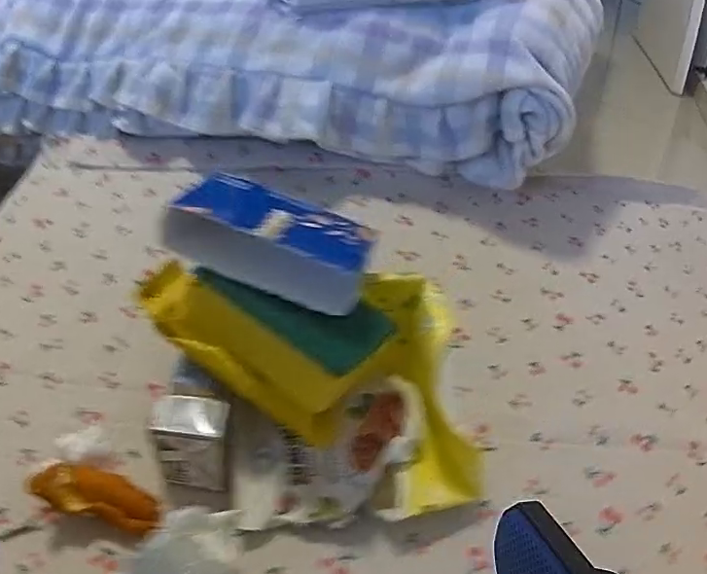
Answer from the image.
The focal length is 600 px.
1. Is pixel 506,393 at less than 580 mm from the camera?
yes
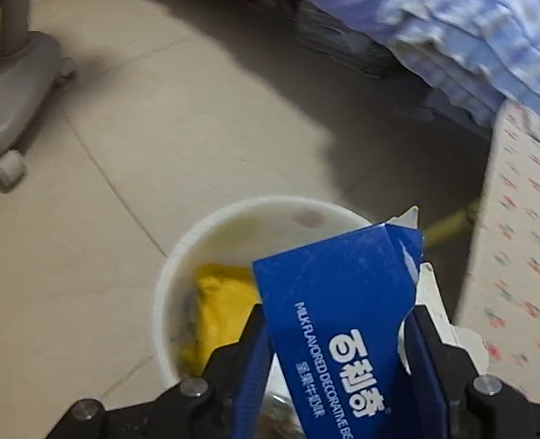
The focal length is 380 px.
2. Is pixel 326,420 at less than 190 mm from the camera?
yes
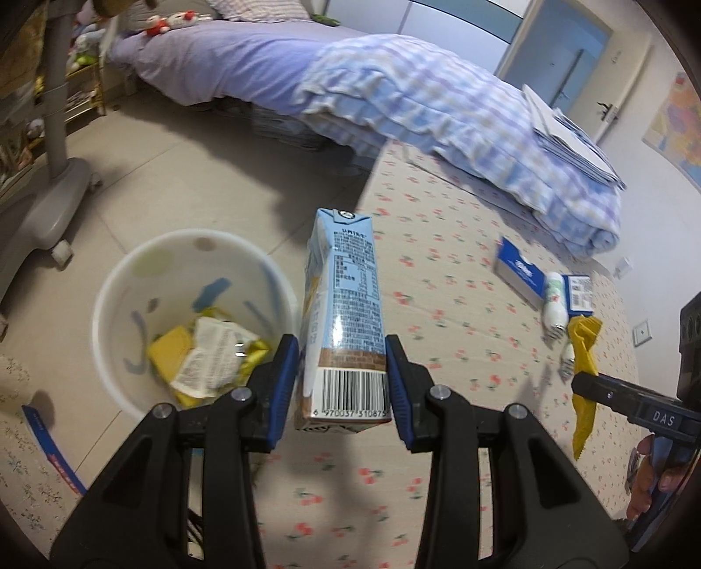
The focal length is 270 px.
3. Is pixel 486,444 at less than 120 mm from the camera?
yes
